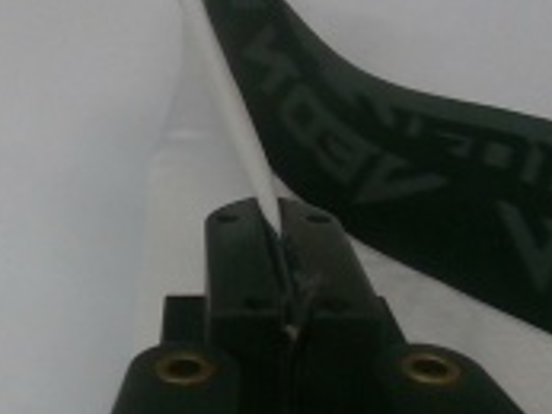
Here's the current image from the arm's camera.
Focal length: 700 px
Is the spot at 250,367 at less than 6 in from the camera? Yes
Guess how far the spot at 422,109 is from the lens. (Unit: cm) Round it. 21 cm
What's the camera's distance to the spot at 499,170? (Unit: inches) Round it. 8 in
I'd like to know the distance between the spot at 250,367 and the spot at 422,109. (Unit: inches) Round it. 6 in
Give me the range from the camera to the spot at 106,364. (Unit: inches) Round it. 7 in
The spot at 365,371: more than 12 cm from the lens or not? No
